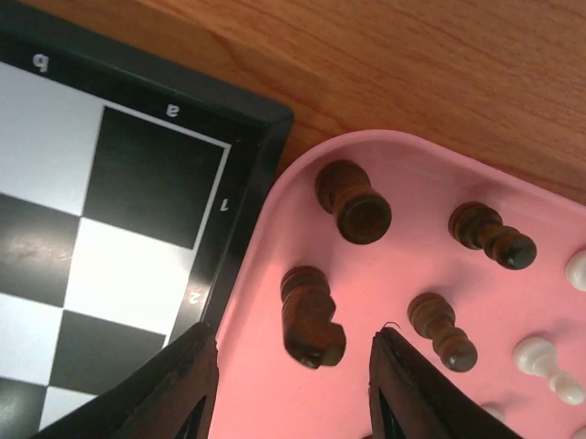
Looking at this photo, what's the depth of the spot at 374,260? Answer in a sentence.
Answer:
Its depth is about 4.9 inches.
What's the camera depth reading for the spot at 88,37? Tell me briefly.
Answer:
Maybe 3.4 inches.
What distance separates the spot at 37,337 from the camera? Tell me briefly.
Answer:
Roughly 4.4 inches from the viewpoint.
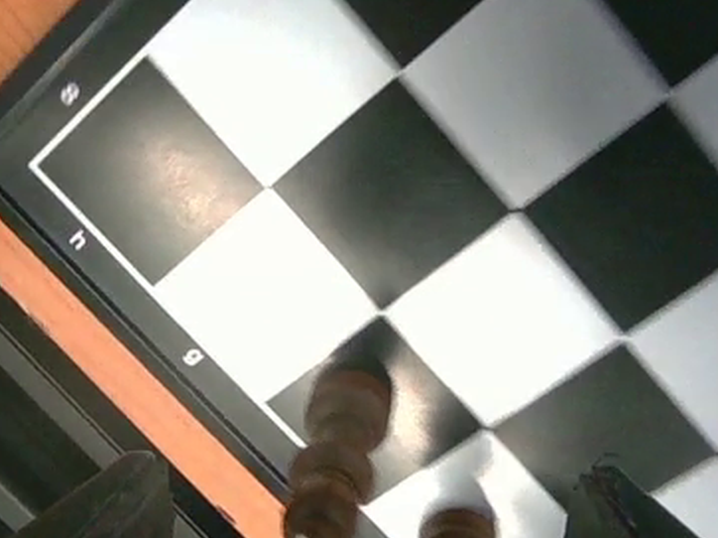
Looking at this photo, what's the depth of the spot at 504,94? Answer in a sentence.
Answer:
Its depth is about 5.1 inches.
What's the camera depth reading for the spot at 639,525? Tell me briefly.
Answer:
Maybe 2.9 inches.
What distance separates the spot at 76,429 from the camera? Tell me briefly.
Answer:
Roughly 8.5 inches from the viewpoint.
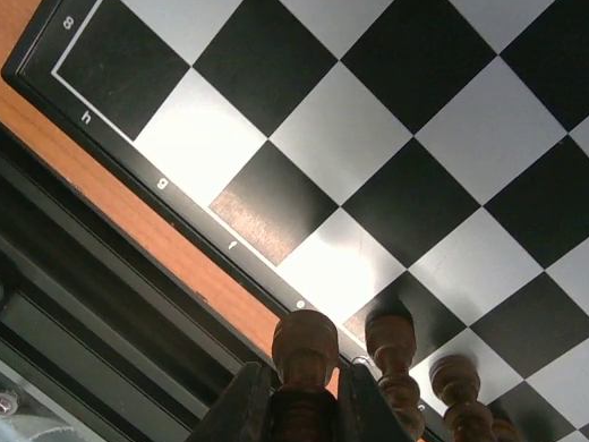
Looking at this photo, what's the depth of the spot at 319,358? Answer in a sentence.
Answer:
Its depth is about 3.9 inches.
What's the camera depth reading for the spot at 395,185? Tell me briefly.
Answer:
Maybe 5.5 inches.
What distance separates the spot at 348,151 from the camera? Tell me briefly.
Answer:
Roughly 5.4 inches from the viewpoint.
